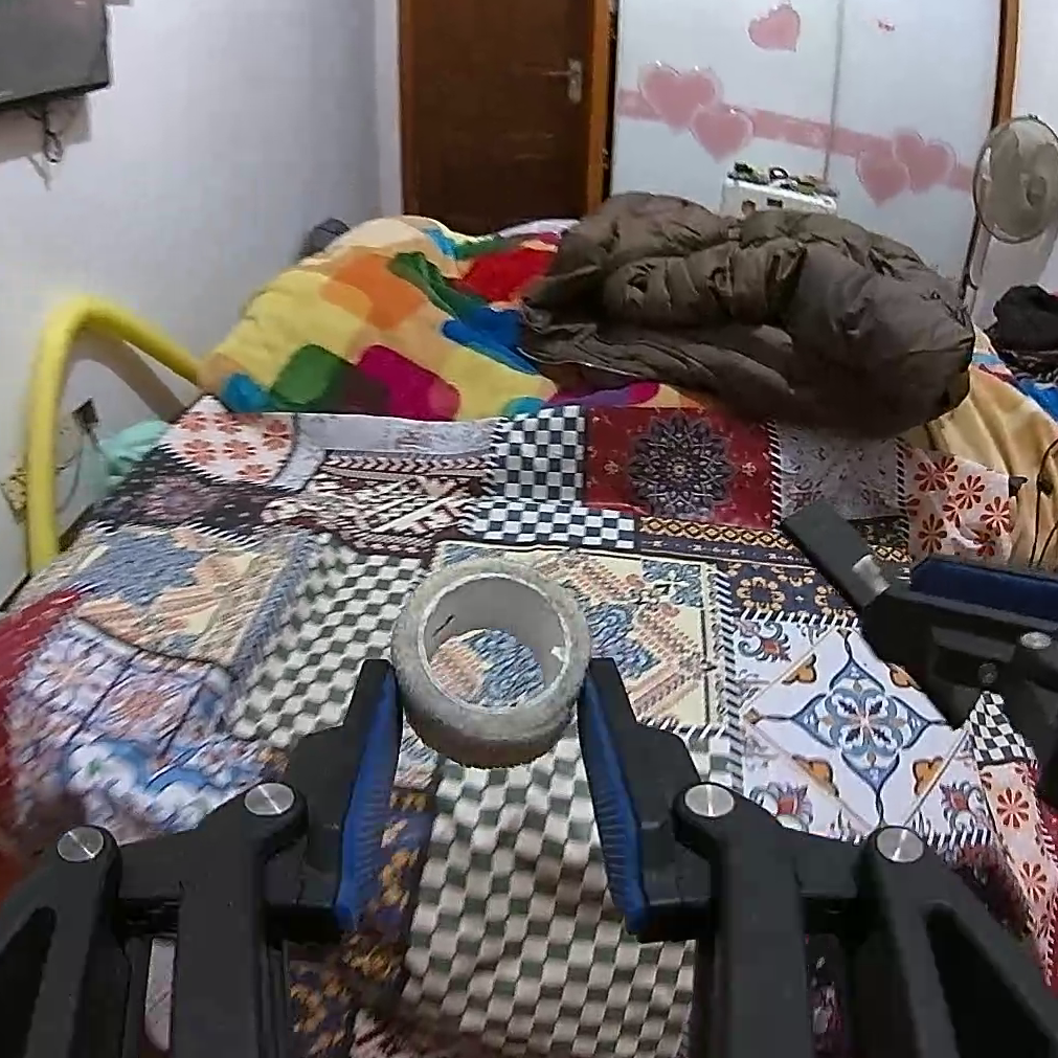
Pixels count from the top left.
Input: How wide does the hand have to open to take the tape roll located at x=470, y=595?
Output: It's about 3.4 cm across.
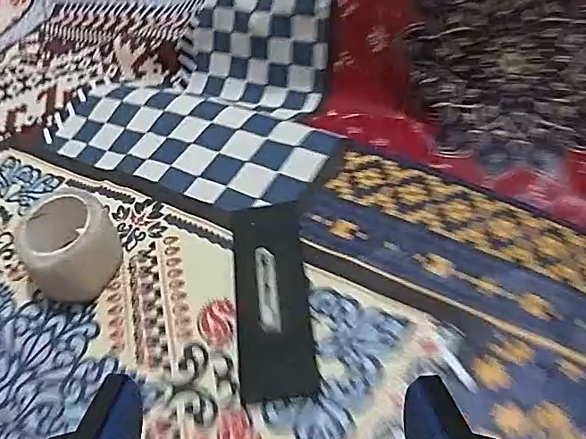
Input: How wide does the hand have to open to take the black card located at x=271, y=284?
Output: It's about 2.3 cm across.
